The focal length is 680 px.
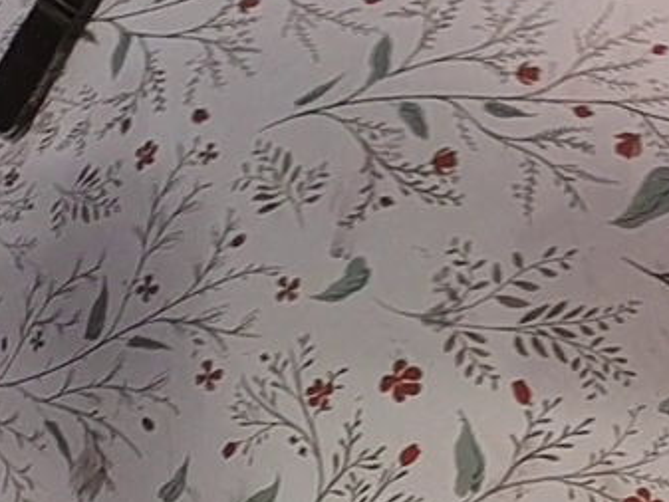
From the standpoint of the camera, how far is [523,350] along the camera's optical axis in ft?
0.797

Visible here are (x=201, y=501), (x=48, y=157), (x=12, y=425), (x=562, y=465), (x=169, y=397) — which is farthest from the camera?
(x=48, y=157)

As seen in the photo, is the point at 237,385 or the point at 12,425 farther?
the point at 12,425

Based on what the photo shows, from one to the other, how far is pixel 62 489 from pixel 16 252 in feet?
0.506

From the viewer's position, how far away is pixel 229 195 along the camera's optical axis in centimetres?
32.9

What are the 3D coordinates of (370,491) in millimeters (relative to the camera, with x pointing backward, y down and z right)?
(-252, 93, 14)

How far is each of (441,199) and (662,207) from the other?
9.0 centimetres

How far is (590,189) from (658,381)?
7.9cm

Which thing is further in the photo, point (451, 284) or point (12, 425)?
point (12, 425)

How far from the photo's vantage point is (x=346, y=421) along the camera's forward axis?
0.872ft

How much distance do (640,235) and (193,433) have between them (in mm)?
208

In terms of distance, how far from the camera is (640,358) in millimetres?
223

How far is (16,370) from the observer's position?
1.190 feet

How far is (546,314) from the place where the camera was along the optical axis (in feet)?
0.798

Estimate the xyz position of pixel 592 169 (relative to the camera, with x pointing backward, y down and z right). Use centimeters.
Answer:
(-25.1, -3.2, 10.1)

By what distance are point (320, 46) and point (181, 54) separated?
0.096 m

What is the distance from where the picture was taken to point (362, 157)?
300 mm

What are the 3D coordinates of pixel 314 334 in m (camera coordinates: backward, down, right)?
(-0.284, 0.035, -0.008)

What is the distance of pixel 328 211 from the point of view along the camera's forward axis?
30.0 cm

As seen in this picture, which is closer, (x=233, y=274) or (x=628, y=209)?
(x=628, y=209)

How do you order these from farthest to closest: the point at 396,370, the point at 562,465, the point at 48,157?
1. the point at 48,157
2. the point at 396,370
3. the point at 562,465

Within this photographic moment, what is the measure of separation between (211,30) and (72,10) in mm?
137

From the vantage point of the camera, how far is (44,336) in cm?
36.1
